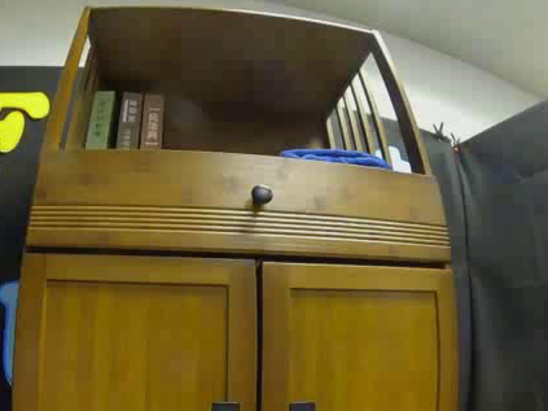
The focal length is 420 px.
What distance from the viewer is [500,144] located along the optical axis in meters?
1.37

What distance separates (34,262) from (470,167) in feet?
4.90

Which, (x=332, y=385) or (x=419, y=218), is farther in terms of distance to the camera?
(x=419, y=218)

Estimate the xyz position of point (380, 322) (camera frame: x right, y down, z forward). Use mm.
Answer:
(141, 160, 500)

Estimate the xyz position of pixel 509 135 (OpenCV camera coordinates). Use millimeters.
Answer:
(877, -329, 1342)

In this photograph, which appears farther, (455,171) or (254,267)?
(455,171)

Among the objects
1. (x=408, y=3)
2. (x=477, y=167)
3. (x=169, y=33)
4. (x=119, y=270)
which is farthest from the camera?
(x=408, y=3)

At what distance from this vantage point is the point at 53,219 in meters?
0.45

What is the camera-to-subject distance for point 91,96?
78.9cm

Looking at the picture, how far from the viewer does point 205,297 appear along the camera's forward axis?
18.01 inches

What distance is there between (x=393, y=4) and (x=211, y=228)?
2345 mm

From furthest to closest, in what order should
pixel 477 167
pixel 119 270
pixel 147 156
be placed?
pixel 477 167
pixel 147 156
pixel 119 270

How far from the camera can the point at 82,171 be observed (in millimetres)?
493

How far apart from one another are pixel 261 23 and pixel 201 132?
13.45 inches

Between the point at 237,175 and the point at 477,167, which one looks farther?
the point at 477,167

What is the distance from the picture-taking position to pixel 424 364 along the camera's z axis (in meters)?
0.49

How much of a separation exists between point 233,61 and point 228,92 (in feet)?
0.37

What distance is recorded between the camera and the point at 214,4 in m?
2.11

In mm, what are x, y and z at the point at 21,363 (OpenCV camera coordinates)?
(-274, 192, 361)

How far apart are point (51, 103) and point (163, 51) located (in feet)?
1.37

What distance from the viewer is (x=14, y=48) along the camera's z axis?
1500 mm

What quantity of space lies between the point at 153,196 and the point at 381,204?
0.31m

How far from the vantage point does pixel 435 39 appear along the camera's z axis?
2.35 m
